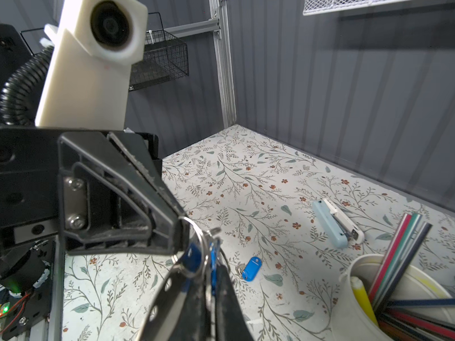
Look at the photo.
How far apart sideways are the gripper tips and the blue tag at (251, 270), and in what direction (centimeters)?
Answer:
Right 7.6 cm
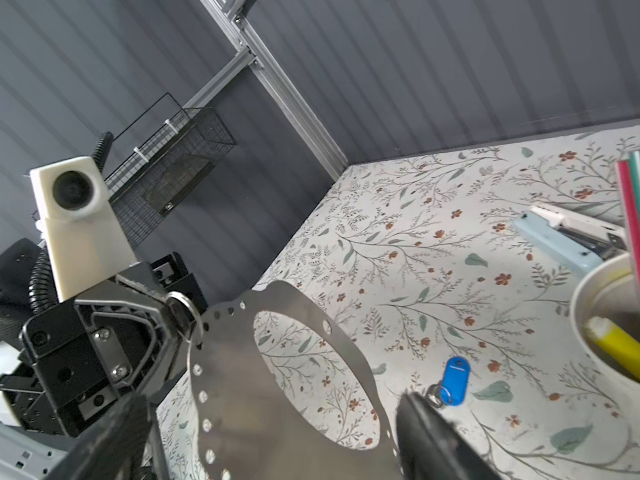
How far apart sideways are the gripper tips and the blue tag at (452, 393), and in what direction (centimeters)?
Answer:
Right 18.1 cm
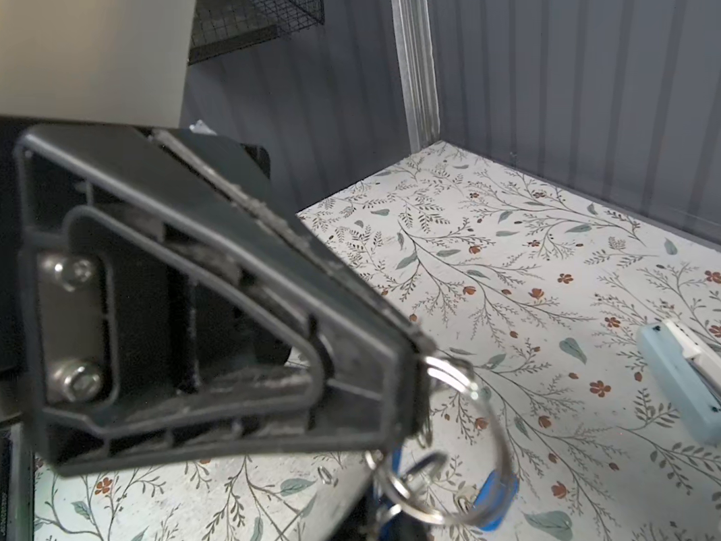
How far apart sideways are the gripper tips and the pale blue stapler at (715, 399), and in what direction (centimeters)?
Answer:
Right 26.4 cm
